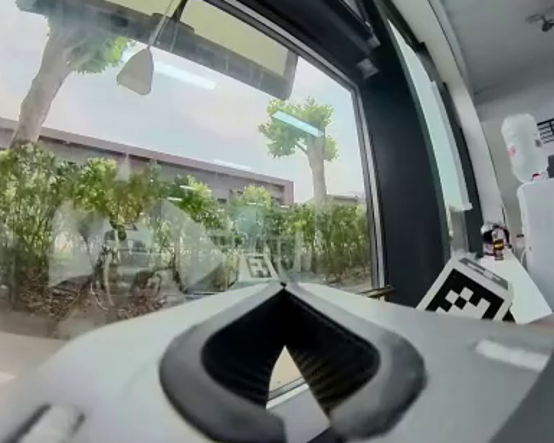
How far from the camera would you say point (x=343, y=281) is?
Close to 40.9 cm.
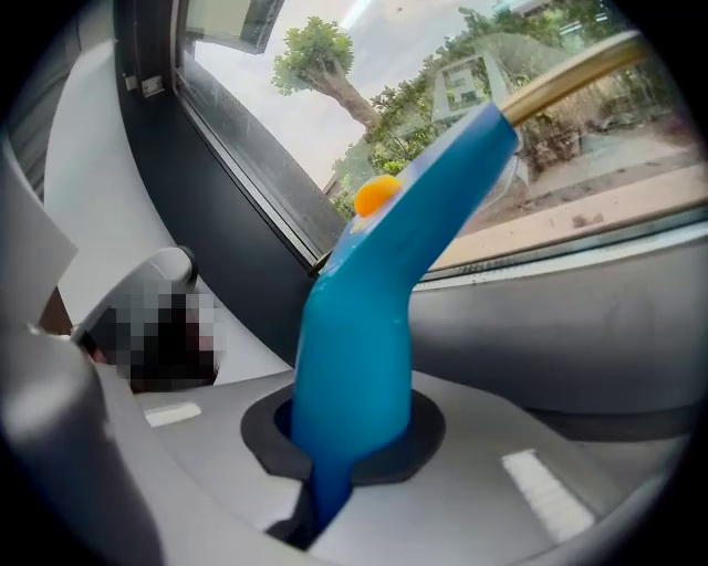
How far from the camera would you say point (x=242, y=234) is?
Close to 19.4 cm.
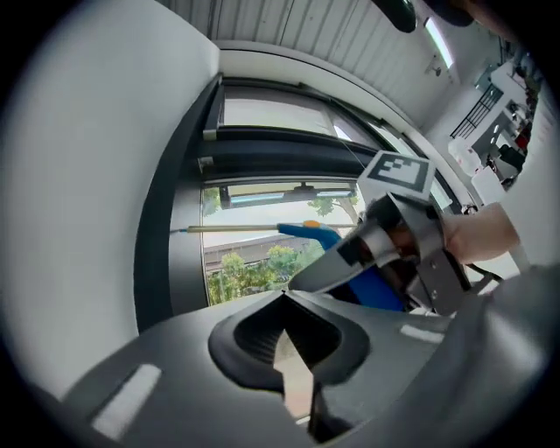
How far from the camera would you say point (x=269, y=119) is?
Close to 60.6 cm.
